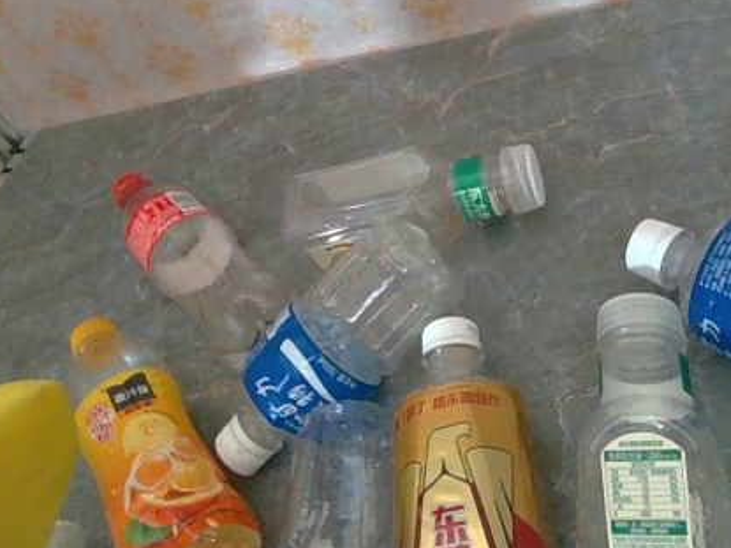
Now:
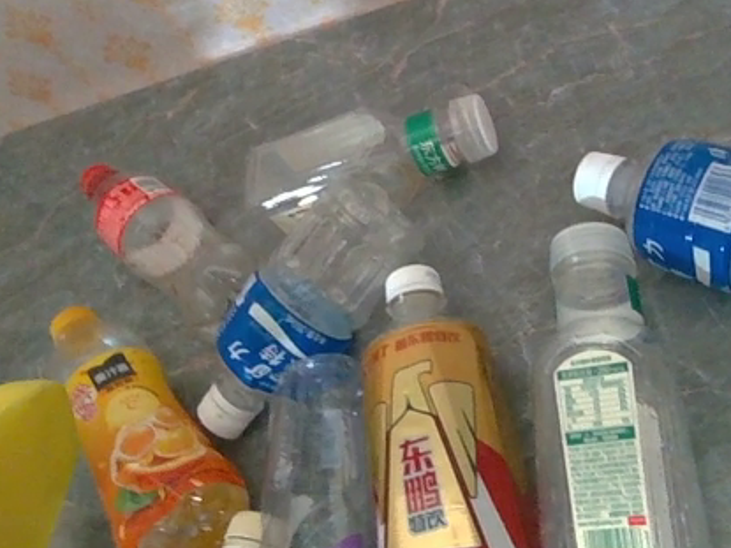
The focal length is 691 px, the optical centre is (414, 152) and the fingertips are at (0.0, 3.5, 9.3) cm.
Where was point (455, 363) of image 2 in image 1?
[494, 429]
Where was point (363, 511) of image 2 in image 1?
out of view
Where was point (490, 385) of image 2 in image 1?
[529, 454]
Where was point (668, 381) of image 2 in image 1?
[720, 473]
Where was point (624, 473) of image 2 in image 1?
out of view
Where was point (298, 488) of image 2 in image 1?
[318, 542]
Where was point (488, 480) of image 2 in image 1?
out of view
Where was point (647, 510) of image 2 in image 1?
out of view
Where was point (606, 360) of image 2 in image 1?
[658, 445]
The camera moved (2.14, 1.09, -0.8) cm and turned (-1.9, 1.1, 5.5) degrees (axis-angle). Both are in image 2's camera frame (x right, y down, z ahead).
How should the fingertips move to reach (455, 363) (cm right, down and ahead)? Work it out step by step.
Match in image 1: (494, 429)
Lens distortion: small
With the camera's turn undone = (494, 429) rotated by (1.9, -1.1, -5.5) degrees = (504, 394)
Parallax in x = 504 − 455 = 49 px
Pixels from centre = 504 − 414 = 90 px
Depth = (focal length × move right − pixels from centre × move ahead) ÷ parallax = (691 × 2.14 − 90 × (-0.8)) ÷ 49 = (1478.74 − (-72)) ÷ 49 = 1550.74 ÷ 49 = 31.6 cm
Right of the camera = (x − centre x) × depth ÷ focal length = (455 − 414) × 31.6 ÷ 691 = 1.9 cm
Down from the camera = (y − centre y) × depth ÷ focal length = (363 − 152) × 31.6 ÷ 691 = 9.6 cm
From the fingertips = (right, down, depth) − fingertips = (1.9, 9.6, 31.6) − (0.0, 3.5, 9.3) = (1.9, 6.1, 22.3) cm
Between the fingers? no
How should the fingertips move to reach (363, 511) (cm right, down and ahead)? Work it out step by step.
Match in image 1: out of view, so can't triangulate
Depth by eye ≈ 30.9 cm
Right of the camera = (x − centre x) × depth ÷ focal length = (363 − 414) × 30.9 ÷ 691 = -2.3 cm
Down from the camera = (y − centre y) × depth ÷ focal length = (511 − 152) × 30.9 ÷ 691 = 16.1 cm
From the fingertips = (right, down, depth) − fingertips = (-2.3, 16.1, 30.9) − (0.0, 3.5, 9.3) = (-2.3, 12.6, 21.6) cm
Between the fingers? no
